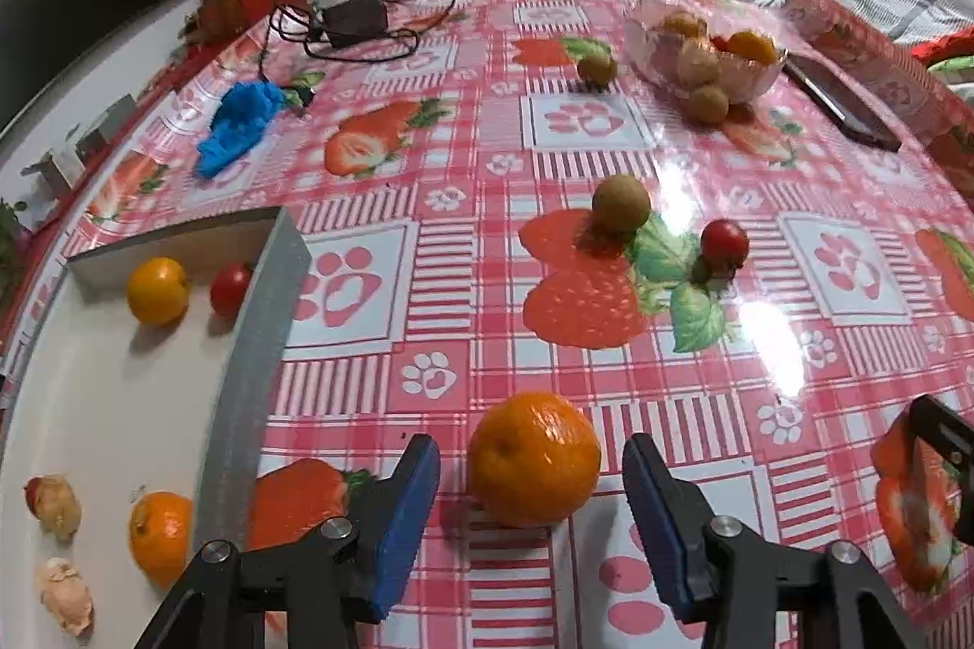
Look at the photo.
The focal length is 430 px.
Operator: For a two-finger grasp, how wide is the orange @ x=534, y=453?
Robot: 35 millimeters
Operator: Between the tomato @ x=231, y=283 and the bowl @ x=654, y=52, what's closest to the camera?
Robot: It's the tomato.
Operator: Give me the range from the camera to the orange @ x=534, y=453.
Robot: It's about 101 millimeters away.
